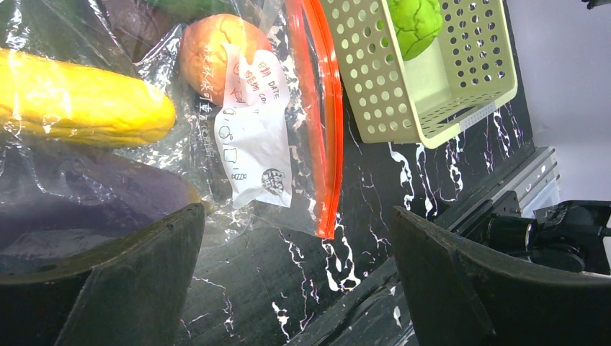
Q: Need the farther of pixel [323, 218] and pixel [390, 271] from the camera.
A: pixel [390, 271]
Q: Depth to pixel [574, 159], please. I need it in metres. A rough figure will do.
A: ~0.61 m
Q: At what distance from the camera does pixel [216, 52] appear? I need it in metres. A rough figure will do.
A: ~0.20 m
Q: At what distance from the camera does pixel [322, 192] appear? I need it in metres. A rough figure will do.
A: ~0.23 m
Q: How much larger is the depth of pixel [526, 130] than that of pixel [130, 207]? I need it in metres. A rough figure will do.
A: ~0.41 m
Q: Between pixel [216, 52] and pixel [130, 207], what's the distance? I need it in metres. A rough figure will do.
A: ~0.11 m
